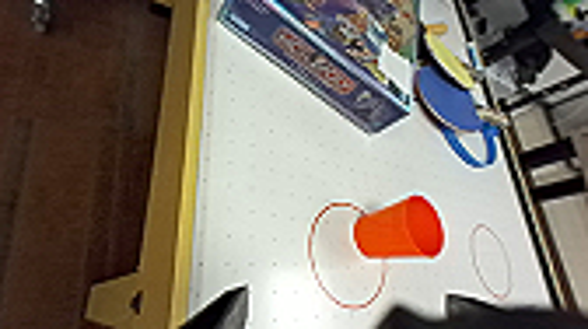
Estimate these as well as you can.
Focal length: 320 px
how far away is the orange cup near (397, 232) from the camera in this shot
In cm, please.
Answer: 34.8 cm
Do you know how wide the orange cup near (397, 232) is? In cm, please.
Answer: 5.4 cm
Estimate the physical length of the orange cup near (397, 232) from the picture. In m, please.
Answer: 0.101 m
